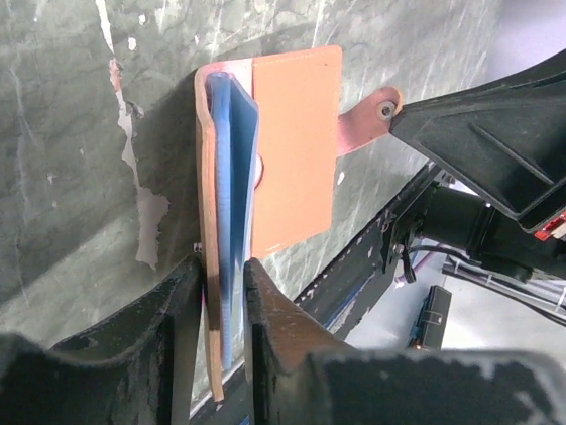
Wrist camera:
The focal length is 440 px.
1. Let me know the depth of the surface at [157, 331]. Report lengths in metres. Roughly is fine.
~0.08m
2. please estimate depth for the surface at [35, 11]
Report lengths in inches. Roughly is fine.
~4in
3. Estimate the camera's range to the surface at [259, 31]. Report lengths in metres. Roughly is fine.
~0.20m
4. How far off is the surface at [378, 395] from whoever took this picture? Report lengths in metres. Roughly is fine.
~0.03m
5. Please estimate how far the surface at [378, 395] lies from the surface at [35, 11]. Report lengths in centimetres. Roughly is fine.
~13cm
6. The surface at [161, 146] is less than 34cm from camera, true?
yes
